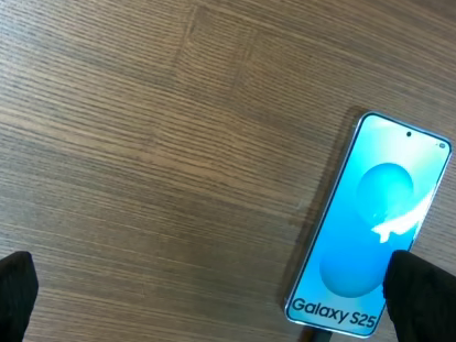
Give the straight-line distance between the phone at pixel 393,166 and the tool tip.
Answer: 182 mm.
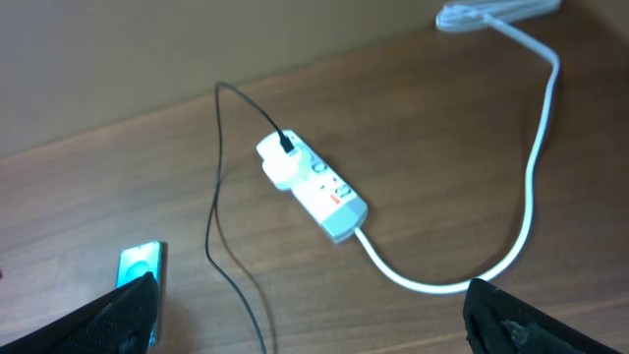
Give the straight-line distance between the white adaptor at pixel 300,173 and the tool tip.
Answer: 361 mm.
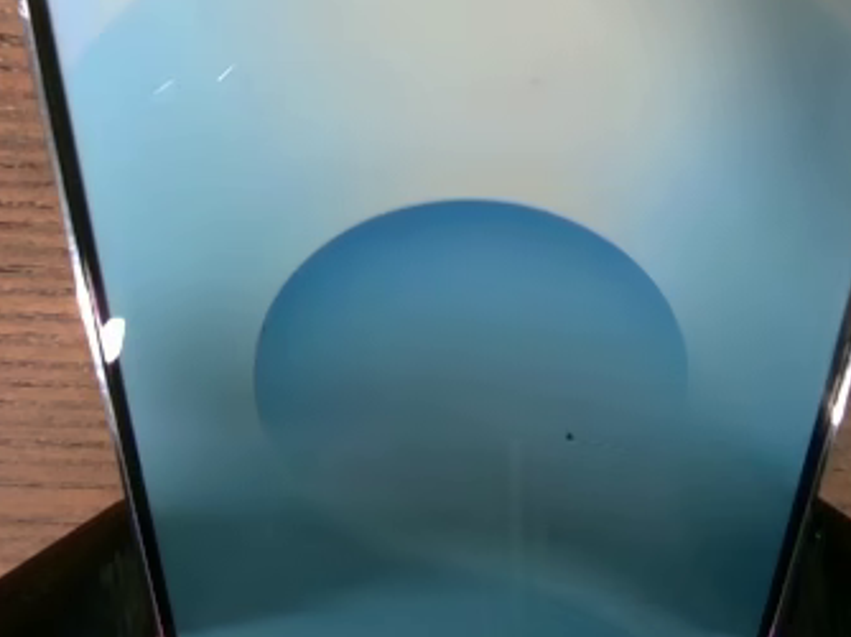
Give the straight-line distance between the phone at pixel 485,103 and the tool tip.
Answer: 54 mm.
